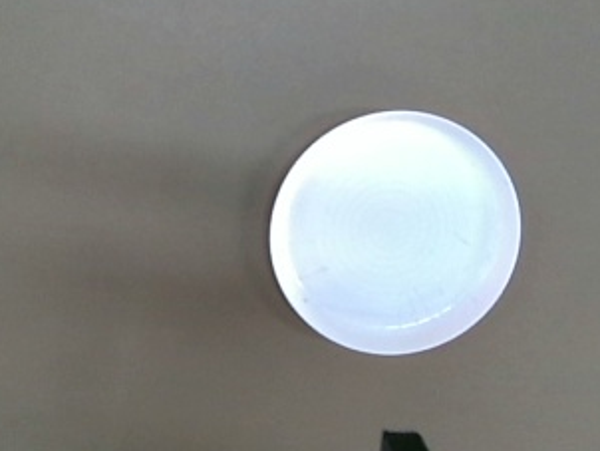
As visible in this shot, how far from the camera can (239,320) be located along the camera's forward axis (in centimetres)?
60.2

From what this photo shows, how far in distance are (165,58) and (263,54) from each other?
71 mm

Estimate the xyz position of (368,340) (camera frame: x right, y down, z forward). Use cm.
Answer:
(5.1, 8.7, 60.7)

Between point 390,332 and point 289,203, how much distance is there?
0.425 feet

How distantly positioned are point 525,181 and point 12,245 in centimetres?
39.2

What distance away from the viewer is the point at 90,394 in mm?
601

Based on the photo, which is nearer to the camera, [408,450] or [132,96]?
[408,450]

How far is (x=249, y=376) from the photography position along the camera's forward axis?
0.613 metres

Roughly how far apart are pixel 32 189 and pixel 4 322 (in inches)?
4.25

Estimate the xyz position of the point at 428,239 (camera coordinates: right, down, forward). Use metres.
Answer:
(0.095, 0.010, 0.600)

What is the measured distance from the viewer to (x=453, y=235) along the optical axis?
601 millimetres

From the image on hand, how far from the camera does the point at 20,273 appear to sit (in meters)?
0.573

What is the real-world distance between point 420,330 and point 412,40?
0.221 meters

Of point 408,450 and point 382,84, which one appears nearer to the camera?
point 408,450

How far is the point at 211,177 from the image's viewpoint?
0.574 m

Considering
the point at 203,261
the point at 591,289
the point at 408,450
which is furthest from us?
the point at 591,289

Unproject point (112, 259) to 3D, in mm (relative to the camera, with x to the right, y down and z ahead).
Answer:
(-144, 26, 579)

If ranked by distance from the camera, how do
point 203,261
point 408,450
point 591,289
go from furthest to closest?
point 591,289 → point 203,261 → point 408,450

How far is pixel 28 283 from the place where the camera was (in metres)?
0.576

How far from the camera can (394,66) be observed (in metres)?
0.570

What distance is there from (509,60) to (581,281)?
7.13 inches

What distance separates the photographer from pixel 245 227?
0.585m
